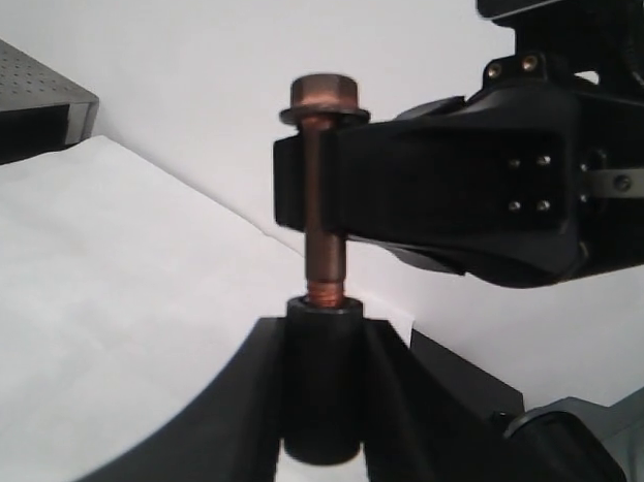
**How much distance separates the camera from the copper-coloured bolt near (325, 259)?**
11.0 cm

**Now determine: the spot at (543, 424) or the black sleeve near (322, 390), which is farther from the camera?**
the spot at (543, 424)

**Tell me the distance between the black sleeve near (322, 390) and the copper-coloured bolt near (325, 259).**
2.7 cm

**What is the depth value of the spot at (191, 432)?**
7.2 cm

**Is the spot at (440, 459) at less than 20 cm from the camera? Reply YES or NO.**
YES

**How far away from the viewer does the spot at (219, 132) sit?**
73.7 cm

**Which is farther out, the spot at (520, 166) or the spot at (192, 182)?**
the spot at (192, 182)

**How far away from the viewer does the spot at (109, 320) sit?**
50.7 cm

